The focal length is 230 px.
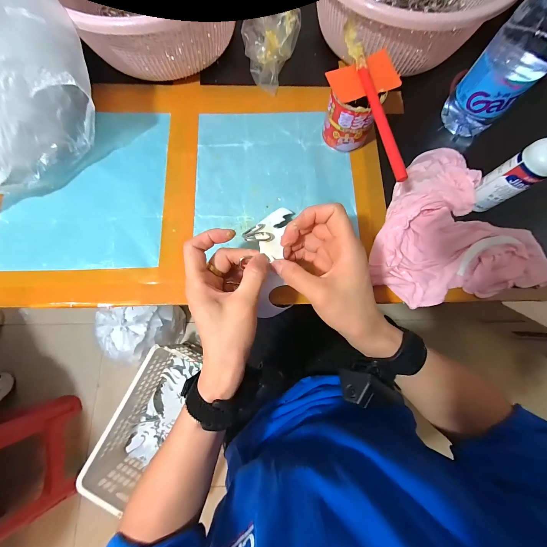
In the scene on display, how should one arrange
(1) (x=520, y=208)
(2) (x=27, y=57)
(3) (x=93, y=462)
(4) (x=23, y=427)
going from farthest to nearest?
(4) (x=23, y=427) → (3) (x=93, y=462) → (1) (x=520, y=208) → (2) (x=27, y=57)

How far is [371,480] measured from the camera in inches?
8.33

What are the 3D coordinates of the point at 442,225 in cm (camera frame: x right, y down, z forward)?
(21.3, -6.1, 29.6)

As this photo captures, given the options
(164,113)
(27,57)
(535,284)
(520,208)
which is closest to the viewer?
(27,57)

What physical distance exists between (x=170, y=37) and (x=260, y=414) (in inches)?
23.18

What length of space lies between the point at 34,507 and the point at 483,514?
1.178 metres

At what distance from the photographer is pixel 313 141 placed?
345 mm

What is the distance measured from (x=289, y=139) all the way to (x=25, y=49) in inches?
11.72

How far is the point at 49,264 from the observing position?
0.303 m

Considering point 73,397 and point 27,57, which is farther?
point 73,397

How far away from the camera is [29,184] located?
0.978 feet

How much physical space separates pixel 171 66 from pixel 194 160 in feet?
0.526

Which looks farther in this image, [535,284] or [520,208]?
[520,208]

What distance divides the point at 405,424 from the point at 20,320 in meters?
1.498

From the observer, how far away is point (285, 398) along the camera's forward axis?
40.1cm

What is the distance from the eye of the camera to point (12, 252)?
30.3cm

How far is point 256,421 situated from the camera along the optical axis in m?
0.379

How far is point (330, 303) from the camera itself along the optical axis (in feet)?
0.675

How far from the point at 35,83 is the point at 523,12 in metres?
0.515

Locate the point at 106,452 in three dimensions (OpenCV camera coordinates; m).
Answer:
(-0.529, 0.569, 0.744)

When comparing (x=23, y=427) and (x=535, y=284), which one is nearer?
(x=535, y=284)

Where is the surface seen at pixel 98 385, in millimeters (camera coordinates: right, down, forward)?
(-693, 442, 928)

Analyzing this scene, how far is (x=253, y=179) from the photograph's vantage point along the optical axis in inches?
13.00
